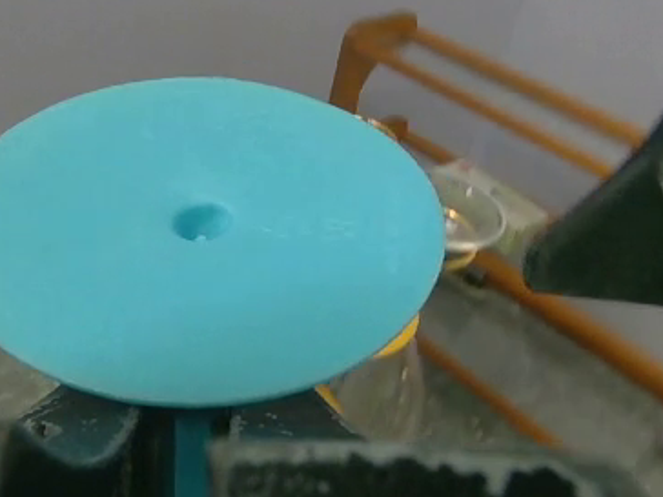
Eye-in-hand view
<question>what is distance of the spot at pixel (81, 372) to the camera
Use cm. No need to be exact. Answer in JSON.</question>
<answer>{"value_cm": 8}</answer>
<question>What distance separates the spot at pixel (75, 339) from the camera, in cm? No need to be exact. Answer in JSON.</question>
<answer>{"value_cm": 8}</answer>
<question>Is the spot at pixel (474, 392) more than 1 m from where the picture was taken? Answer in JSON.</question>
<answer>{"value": false}</answer>
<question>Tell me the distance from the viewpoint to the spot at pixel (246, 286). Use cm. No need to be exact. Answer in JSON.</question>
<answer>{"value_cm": 10}</answer>
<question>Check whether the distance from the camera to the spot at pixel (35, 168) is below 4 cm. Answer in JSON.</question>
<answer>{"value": false}</answer>
